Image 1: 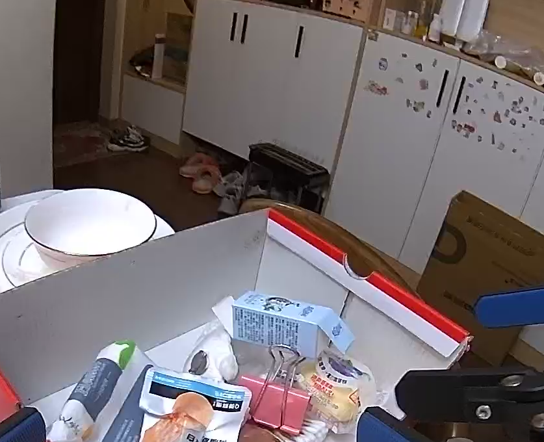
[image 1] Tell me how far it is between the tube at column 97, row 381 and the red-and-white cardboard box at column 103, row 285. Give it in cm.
8.0 centimeters
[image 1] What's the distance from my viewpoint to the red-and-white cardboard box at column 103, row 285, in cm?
32.6 centimeters
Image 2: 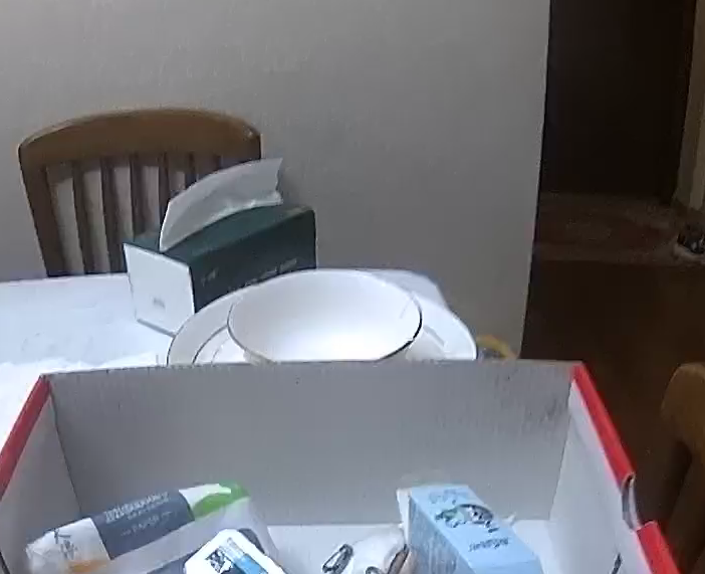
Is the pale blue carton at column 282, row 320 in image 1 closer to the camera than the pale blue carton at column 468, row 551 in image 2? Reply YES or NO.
NO
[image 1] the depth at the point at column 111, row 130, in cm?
292.9 centimeters
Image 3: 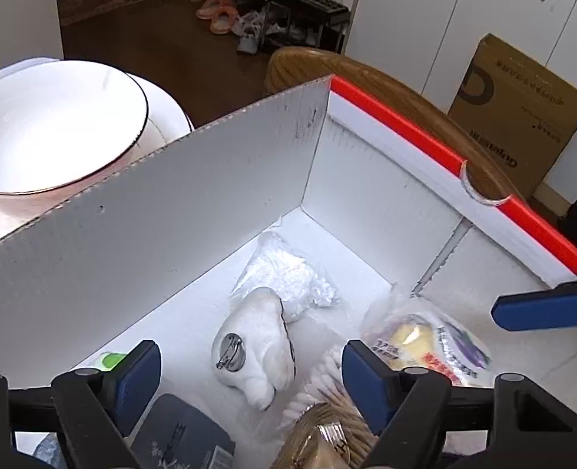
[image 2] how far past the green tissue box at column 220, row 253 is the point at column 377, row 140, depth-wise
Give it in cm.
74.4 centimeters
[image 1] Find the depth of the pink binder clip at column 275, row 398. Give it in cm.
31.8 centimeters
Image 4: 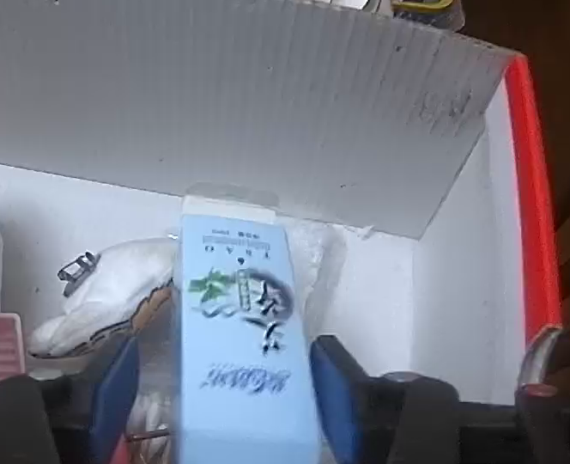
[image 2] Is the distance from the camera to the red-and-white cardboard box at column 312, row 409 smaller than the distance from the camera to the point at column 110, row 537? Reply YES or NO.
NO
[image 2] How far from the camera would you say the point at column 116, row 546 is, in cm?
30.9 centimeters
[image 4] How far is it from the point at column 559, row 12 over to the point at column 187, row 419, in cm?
182.5 centimeters
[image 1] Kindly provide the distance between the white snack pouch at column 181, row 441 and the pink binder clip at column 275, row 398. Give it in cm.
8.2 centimeters
